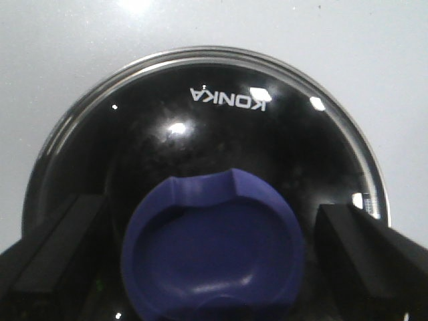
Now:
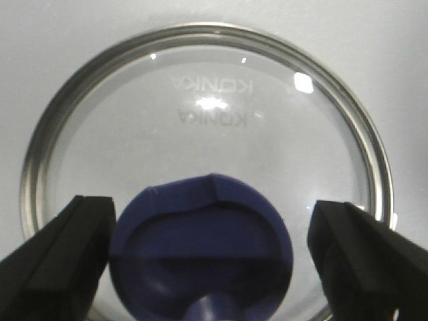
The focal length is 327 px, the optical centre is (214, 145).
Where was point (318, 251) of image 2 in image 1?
on the gripper
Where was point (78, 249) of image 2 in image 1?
on the gripper
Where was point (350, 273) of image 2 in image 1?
on the gripper
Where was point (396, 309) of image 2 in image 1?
on the gripper
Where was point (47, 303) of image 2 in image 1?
on the gripper
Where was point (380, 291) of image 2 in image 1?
on the gripper
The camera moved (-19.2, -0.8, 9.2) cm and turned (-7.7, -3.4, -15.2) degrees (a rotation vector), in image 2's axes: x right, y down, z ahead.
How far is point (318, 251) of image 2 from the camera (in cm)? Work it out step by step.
Match in image 1: it moves with the camera, so can't triangulate
Estimated depth ≈ 9.8 cm
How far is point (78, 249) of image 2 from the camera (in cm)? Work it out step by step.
Match in image 1: it moves with the camera, so can't triangulate
Estimated depth ≈ 8.0 cm
